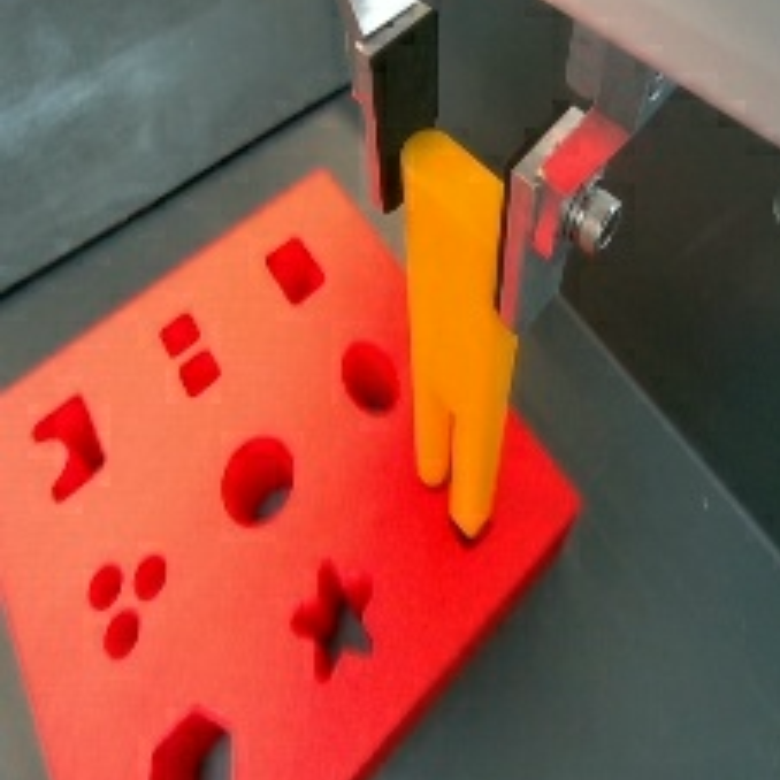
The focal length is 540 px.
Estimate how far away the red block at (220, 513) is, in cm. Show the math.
True span ≈ 22.9 cm
Opposite edges: (88, 336), (390, 739)
Span in the image = √((390 - 88)² + (739 - 336)²) = 504 px
Distance from the camera = focal length × true span / span in the image = 540 × 22.9 / 504 = 24.5 cm
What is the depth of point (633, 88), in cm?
9.8
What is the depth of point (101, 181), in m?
0.384
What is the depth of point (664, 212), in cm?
29.7
